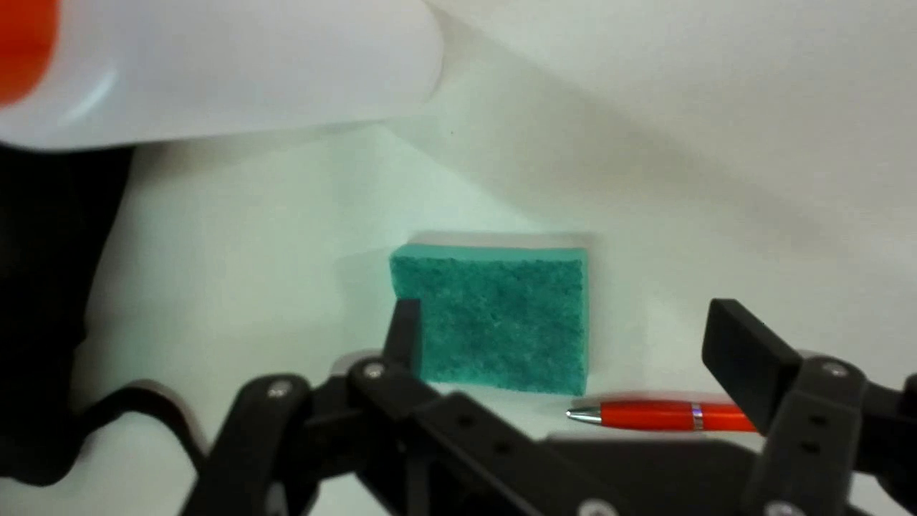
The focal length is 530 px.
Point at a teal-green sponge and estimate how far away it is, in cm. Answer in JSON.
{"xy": [509, 322], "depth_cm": 21.8}
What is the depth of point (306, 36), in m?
0.119
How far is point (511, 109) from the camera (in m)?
0.212
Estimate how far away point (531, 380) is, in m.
0.224
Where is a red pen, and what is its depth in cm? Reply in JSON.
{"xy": [648, 416], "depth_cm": 22.1}
